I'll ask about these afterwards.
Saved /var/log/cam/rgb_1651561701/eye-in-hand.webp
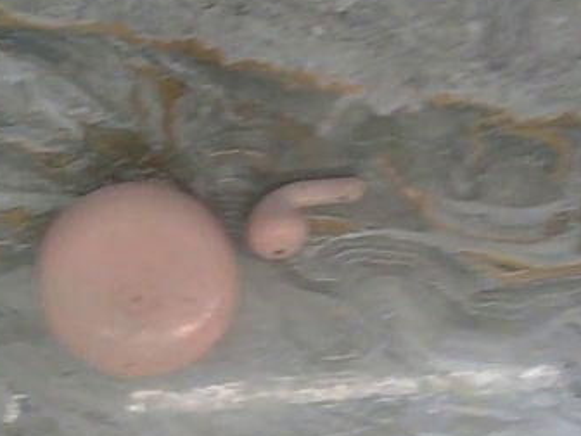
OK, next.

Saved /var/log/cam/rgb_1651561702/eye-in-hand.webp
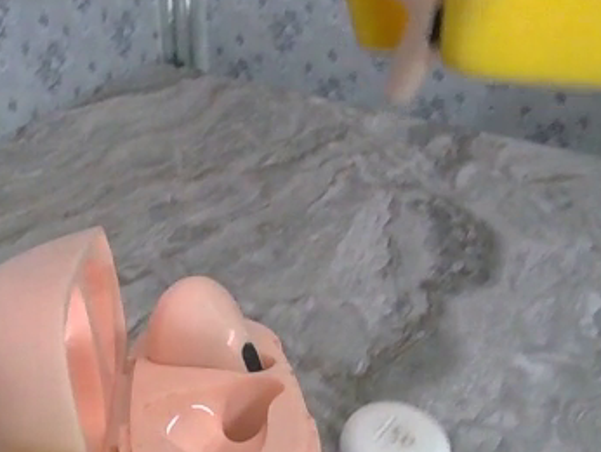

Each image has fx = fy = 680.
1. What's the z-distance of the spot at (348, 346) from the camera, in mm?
The depth is 392 mm.
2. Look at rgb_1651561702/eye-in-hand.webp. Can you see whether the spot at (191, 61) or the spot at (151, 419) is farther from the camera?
the spot at (191, 61)
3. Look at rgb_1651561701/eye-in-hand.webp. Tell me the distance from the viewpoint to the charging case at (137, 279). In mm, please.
161 mm, roughly.
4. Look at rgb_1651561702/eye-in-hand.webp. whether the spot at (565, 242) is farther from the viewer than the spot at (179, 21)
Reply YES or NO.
NO.
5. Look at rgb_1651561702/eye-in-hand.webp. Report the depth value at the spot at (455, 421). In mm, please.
About 352 mm from the camera.
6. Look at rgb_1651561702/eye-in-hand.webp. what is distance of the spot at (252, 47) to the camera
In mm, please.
Roughly 793 mm.
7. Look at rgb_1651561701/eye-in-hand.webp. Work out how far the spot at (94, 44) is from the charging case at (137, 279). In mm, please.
Roughly 56 mm.
